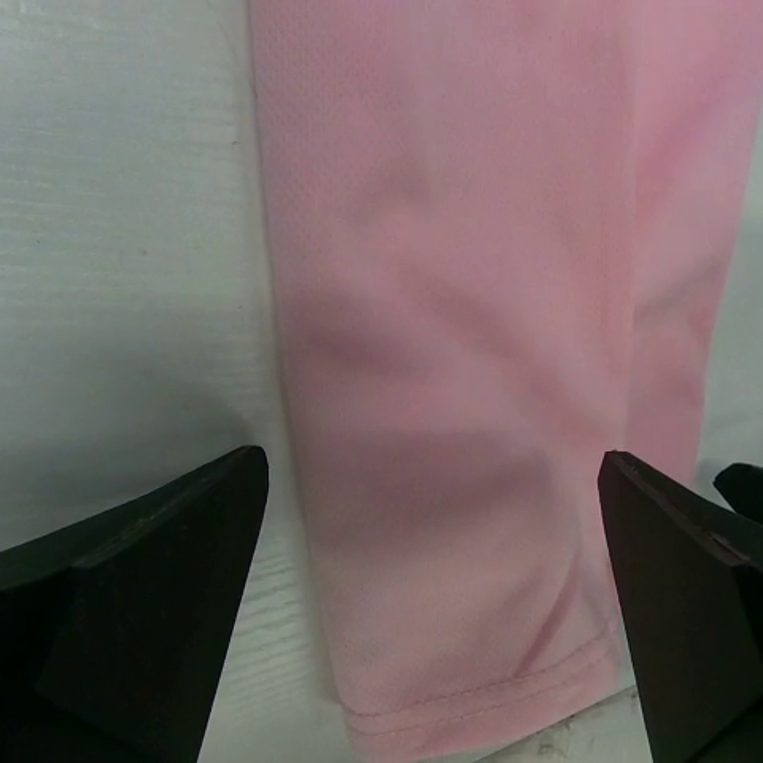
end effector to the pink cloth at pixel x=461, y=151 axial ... 6.2 centimeters
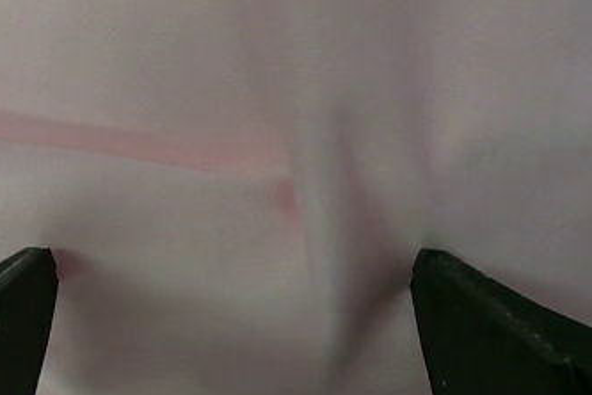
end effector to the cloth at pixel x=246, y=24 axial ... 3.2 centimeters
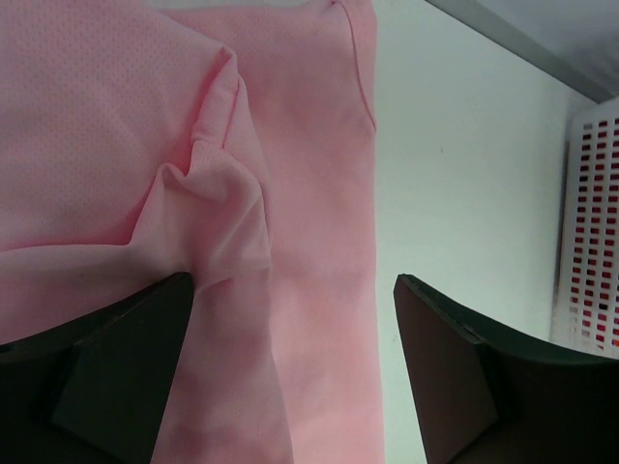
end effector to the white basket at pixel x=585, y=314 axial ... 10.0 centimeters
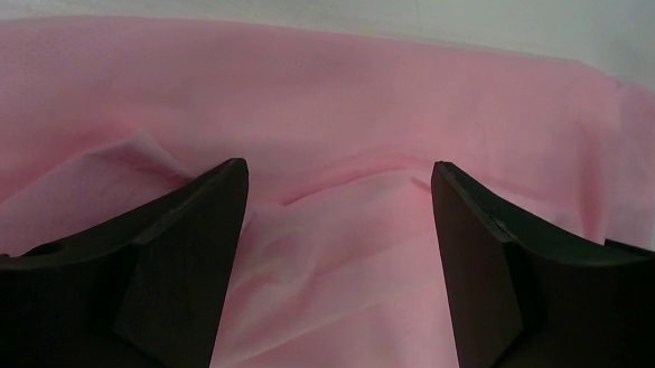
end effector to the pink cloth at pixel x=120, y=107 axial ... 0.6 centimeters
